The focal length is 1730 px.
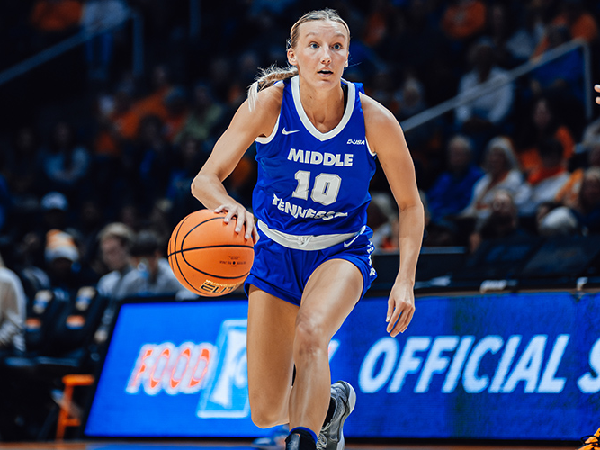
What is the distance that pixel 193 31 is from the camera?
27736 millimetres

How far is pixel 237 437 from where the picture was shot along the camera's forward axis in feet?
40.0

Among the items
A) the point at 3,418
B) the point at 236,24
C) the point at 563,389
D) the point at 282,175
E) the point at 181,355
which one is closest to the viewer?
the point at 282,175

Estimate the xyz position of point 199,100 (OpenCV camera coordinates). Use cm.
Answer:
(-135, -167, 2310)

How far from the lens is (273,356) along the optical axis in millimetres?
8015

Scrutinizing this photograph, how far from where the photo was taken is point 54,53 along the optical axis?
2755 centimetres

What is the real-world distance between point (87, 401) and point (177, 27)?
15371 millimetres

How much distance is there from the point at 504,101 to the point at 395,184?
11168 millimetres

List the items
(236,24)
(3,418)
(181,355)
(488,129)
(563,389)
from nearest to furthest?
(563,389)
(181,355)
(3,418)
(488,129)
(236,24)

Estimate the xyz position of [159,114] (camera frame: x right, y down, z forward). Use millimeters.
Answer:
(-2035, -1598, 25015)

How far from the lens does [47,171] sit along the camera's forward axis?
24.8m

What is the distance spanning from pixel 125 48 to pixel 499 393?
1811 cm

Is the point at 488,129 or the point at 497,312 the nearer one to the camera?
the point at 497,312

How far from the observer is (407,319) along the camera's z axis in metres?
7.45

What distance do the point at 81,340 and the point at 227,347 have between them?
338cm

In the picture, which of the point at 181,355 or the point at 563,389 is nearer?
the point at 563,389

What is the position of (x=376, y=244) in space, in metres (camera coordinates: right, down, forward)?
(0.68, 0.17, 15.35)

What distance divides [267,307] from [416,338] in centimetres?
355

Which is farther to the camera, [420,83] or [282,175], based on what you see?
[420,83]

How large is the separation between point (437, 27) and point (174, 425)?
34.0ft

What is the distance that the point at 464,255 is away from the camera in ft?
43.0

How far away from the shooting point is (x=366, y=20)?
2390cm

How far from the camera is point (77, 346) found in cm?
1573
